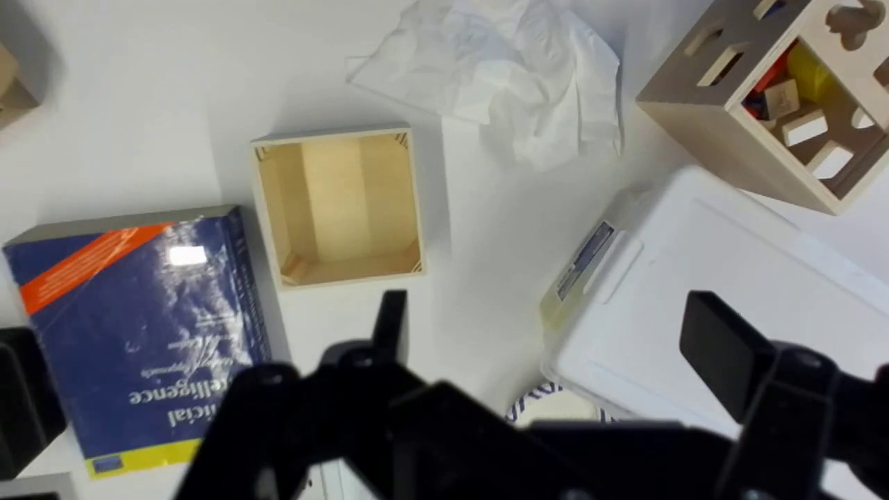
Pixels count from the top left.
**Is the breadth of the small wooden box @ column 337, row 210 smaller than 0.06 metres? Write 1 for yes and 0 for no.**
0

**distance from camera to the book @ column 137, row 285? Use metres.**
0.449 metres.

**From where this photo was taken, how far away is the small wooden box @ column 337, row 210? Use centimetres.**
49.2 centimetres.

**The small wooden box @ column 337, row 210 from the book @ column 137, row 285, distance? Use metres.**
0.186 metres.

